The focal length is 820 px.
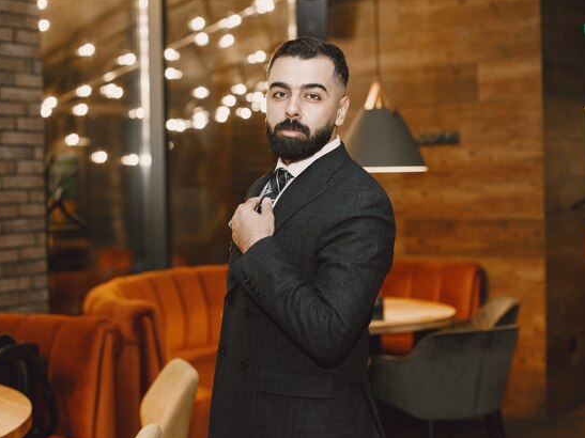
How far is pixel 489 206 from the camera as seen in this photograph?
5375 millimetres

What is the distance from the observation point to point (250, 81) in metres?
5.95

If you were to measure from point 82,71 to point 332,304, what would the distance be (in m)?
3.90

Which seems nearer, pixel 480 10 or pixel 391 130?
pixel 391 130

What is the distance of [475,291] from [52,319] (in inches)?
113

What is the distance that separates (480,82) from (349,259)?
4.19 metres

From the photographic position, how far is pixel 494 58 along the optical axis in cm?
529

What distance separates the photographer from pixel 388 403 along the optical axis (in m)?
3.80

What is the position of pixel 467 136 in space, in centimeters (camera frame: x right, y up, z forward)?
(116, 55, 543)

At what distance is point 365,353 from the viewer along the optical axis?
1606mm

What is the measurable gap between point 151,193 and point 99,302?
1.58 m

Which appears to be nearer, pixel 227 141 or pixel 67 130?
pixel 67 130

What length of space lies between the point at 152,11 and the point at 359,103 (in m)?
1.64

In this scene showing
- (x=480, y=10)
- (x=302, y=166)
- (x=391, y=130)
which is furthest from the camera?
(x=480, y=10)

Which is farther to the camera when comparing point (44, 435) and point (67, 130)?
point (67, 130)

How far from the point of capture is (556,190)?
526cm

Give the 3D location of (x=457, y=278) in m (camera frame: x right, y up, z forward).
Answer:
(1.06, -0.38, 5.27)

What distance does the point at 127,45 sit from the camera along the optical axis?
522cm

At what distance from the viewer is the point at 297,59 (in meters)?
1.55

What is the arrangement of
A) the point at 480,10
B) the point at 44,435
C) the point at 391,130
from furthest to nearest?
the point at 480,10, the point at 391,130, the point at 44,435

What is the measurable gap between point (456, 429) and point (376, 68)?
2.53 meters

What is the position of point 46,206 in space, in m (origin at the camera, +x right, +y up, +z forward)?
(-1.27, 0.06, 4.19)

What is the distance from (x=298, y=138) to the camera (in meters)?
1.55
